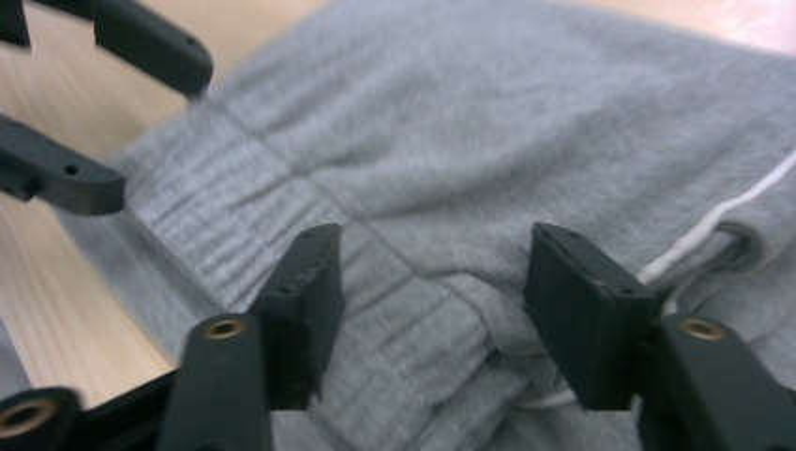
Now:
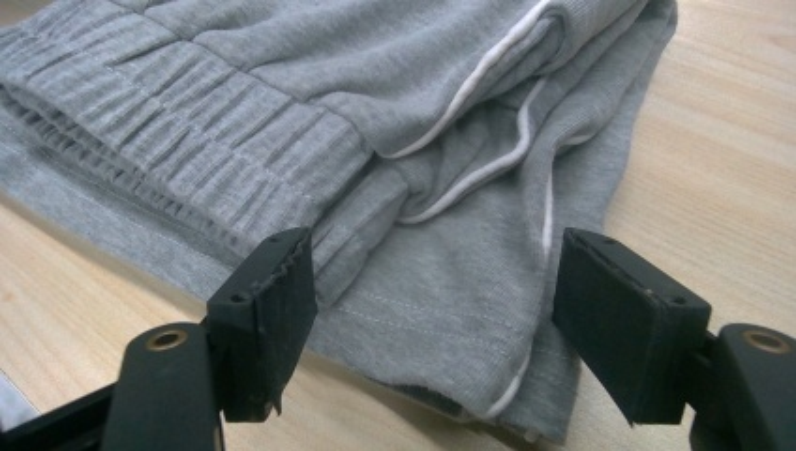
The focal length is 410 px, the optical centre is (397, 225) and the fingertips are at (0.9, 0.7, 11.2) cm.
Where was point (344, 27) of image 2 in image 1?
[474, 189]
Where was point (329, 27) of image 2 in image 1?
[457, 188]
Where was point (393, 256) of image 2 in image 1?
[501, 448]
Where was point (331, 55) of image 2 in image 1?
[457, 222]
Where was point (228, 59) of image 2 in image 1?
[344, 206]
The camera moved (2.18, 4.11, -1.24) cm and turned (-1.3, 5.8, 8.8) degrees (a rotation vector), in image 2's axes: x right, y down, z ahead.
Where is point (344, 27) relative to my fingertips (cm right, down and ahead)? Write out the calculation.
Match in image 1: (474, 189)
Lens distortion: small
Without the rotation = (474, 189) rotated by (1.3, -5.8, -8.8) degrees = (425, 172)
Disparity in y = 172 - 27 = 145 px
Pixels from centre = 172 - 225 = -53 px
Depth = (focal length * move down - pixels from centre * move ahead) / disparity = (410 * 4.11 - (-53) * (-1.24)) / 145 = (1685.1 - 65.72) / 145 = 1619.38 / 145 = 11.2 cm
Right of the camera = (x - centre x) * depth / focal length = (344 - 397) * 11.2 / 410 = -1.4 cm
Down from the camera = (y - centre y) * depth / focal length = (27 - 225) * 11.2 / 410 = -5.4 cm
From the fingertips = (right, down, depth) - fingertips = (-1.4, -5.4, 11.2) - (0.9, 0.7, 11.2) = (-2.3, -6.1, 0.0) cm
Between the fingers? no
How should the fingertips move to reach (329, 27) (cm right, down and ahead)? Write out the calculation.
Match in image 1: (457, 188)
Lens distortion: small
Without the rotation = (457, 188) rotated by (1.3, -5.8, -8.8) degrees = (408, 173)
Disparity in y = 173 - 27 = 146 px
Pixels from centre = 173 - 225 = -52 px
Depth = (focal length * move down - pixels from centre * move ahead) / disparity = (410 * 4.11 - (-52) * (-1.24)) / 146 = (1685.1 - 64.48) / 146 = 1620.62 / 146 = 11.1 cm
Right of the camera = (x - centre x) * depth / focal length = (329 - 397) * 11.1 / 410 = -1.8 cm
Down from the camera = (y - centre y) * depth / focal length = (27 - 225) * 11.1 / 410 = -5.4 cm
From the fingertips = (right, down, depth) - fingertips = (-1.8, -5.4, 11.1) - (0.9, 0.7, 11.2) = (-2.7, -6.1, -0.1) cm
Between the fingers? no
